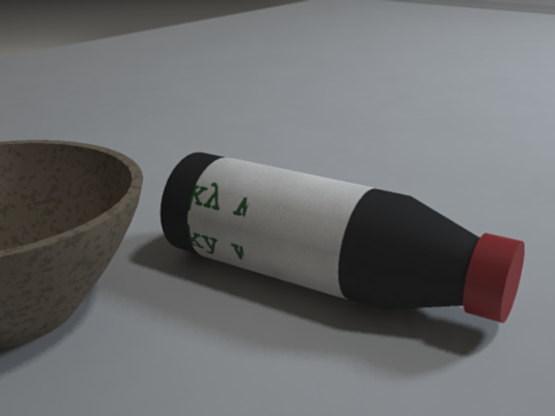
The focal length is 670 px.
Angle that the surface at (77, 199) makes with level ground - 59 deg
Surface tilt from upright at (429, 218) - 70 deg
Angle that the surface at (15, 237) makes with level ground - 54 deg
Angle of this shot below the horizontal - 24 deg
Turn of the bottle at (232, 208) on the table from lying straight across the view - 31 deg
